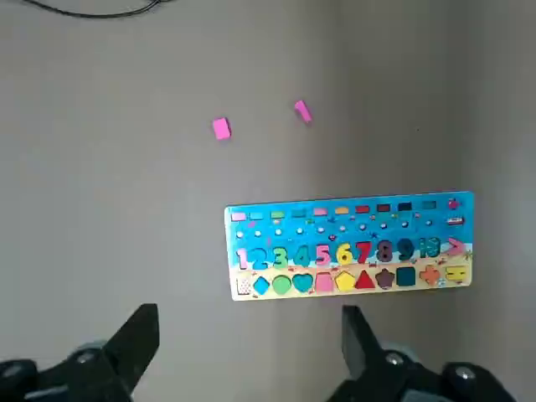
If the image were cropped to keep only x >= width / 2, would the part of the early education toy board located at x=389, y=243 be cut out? no
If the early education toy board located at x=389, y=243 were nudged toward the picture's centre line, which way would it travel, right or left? left
